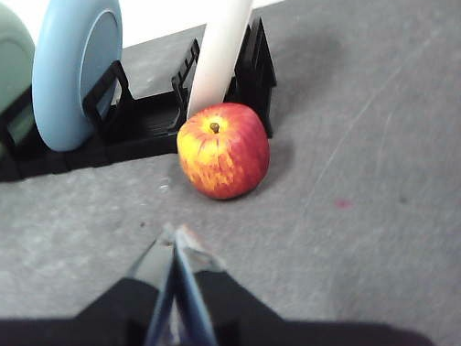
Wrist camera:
width check, the apple at 221,143 vs 9 centimetres: is it wider

No

Identify the one closer to the camera: the apple at 221,143 or the blue plate at 80,39.

the apple

